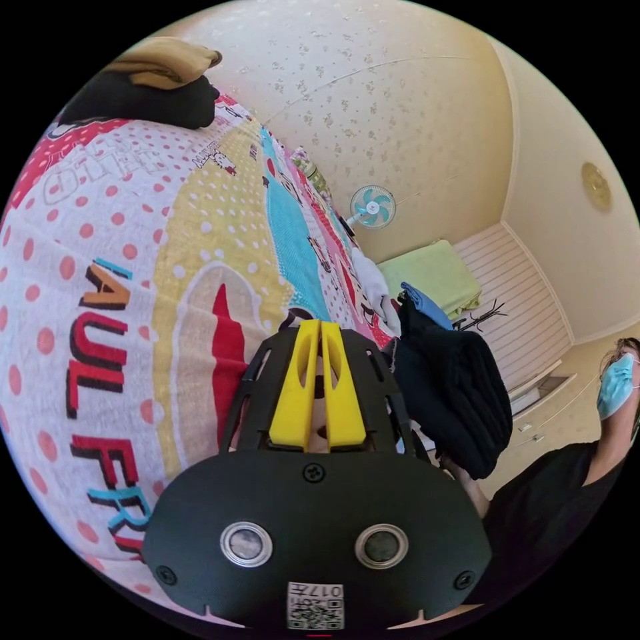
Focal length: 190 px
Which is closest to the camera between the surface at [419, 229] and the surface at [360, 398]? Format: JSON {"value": "surface at [360, 398]"}
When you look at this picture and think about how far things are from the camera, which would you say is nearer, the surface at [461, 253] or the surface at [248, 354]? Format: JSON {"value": "surface at [248, 354]"}
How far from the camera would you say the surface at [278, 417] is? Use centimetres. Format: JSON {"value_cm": 7}
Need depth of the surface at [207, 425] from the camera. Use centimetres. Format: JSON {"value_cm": 7}
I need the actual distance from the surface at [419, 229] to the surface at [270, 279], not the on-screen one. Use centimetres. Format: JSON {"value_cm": 254}
